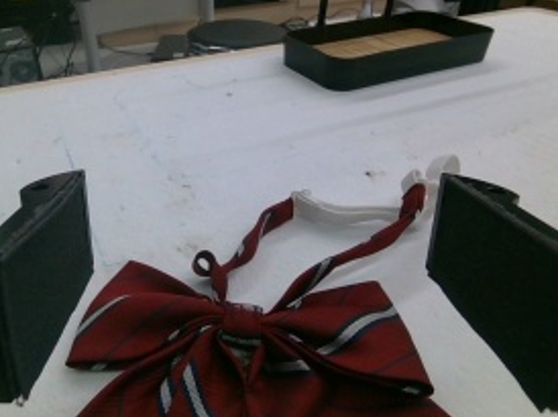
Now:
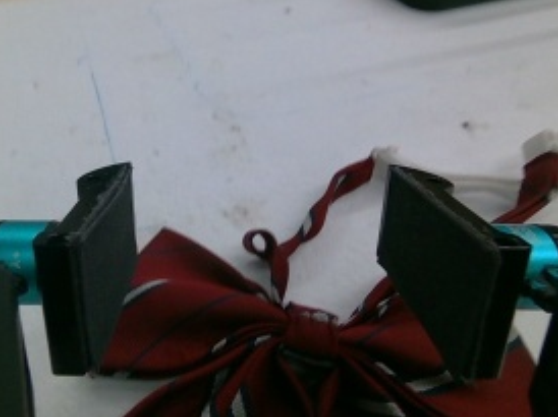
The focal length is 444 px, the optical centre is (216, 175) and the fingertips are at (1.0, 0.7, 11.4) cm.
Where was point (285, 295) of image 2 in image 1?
[224, 299]
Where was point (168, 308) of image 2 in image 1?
[133, 312]
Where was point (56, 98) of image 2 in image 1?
[36, 171]
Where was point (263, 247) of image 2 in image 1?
[207, 266]
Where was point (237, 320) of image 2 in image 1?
[187, 316]
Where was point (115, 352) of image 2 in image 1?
[93, 349]
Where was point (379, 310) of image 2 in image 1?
[296, 304]
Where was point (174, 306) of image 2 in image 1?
[138, 310]
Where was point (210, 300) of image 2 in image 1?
[167, 303]
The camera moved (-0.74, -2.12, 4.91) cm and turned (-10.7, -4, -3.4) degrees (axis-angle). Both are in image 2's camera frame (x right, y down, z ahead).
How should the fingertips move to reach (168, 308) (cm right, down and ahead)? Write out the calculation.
Same point in image 1: (133, 312)
Lens distortion: small
With the camera's turn undone = (133, 312) rotated by (10.7, 4, 3.4) degrees = (162, 220)
Shift in y = 220 − 308 = -88 px
Pixels from centre = 220 − 175 = 45 px
Depth = (focal length × move down − pixels from centre × move ahead) ÷ shift = (444 × (-2.12) − 45 × 4.91) ÷ (-88) = (-941.28 − 220.95) ÷ (-88) = -1162.23 ÷ (-88) = 13.2 cm
Right of the camera = (x − centre x) × depth ÷ focal length = (168 − 216) × 13.2 ÷ 444 = -1.4 cm
Down from the camera = (y − centre y) × depth ÷ focal length = (308 − 175) × 13.2 ÷ 444 = 4.0 cm
Offset = (right, down, depth) − fingertips = (-1.4, 4.0, 13.2) − (1.0, 0.7, 11.4) = (-2.4, 3.3, 1.8) cm
Between the fingers? no
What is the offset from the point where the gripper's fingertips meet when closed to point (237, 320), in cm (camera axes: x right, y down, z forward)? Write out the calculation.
Same point in image 1: (187, 316)
Lens distortion: small
With the camera's turn undone = (187, 316) rotated by (10.7, 4, 3.4) degrees = (213, 228)
Shift in y = 228 − 320 = -92 px
Pixels from centre = 228 − 175 = 53 px
Depth = (focal length × move down − pixels from centre × move ahead) ÷ shift = (444 × (-2.12) − 53 × 4.91) ÷ (-92) = (-941.28 − 260.23) ÷ (-92) = -1201.51 ÷ (-92) = 13.1 cm
Right of the camera = (x − centre x) × depth ÷ focal length = (237 − 216) × 13.1 ÷ 444 = 0.6 cm
Down from the camera = (y − centre y) × depth ÷ focal length = (320 − 175) × 13.1 ÷ 444 = 4.3 cm
Offset = (right, down, depth) − fingertips = (0.6, 4.3, 13.1) − (1.0, 0.7, 11.4) = (-0.4, 3.6, 1.7) cm
Between the fingers? no
